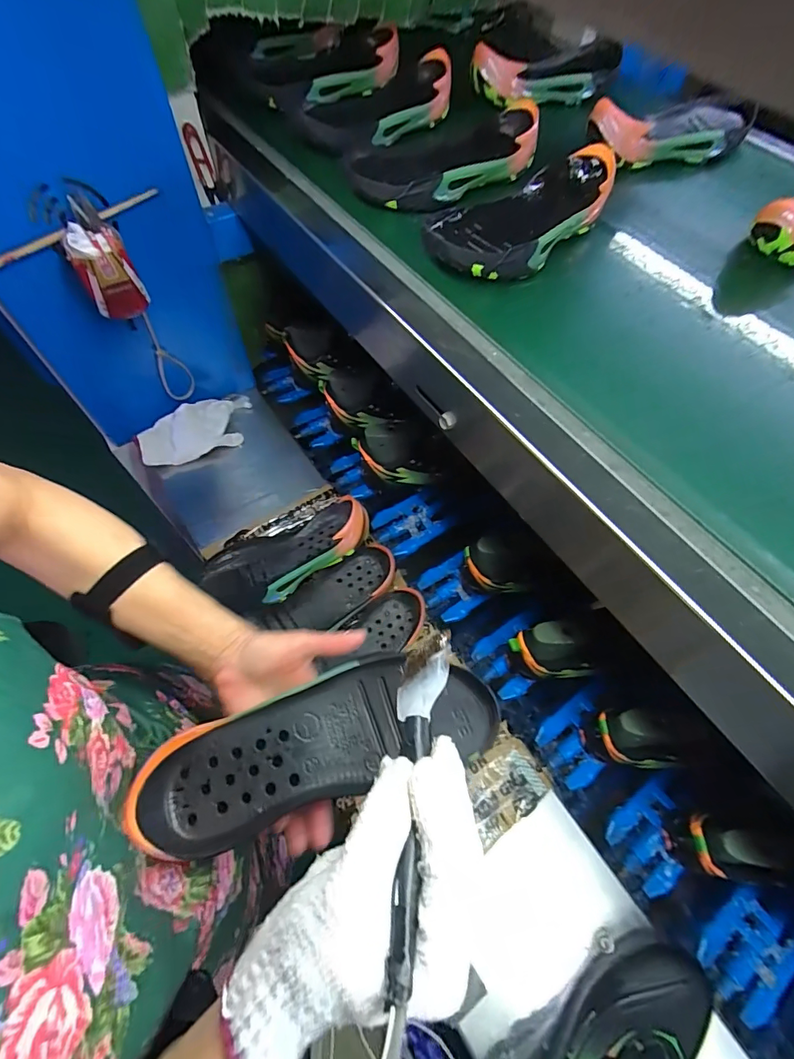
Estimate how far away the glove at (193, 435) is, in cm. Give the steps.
Opposite edges: (137, 445), (251, 406)
Real span: about 22.0 cm
Span in pixels = sqrt((251 - 137)^2 + (445 - 406)^2) = 120 px
Focal length: about 440 px
Distance from the camera = focal length * real span / span in pixels = 440 * 22.0 / 120 = 80.7 cm
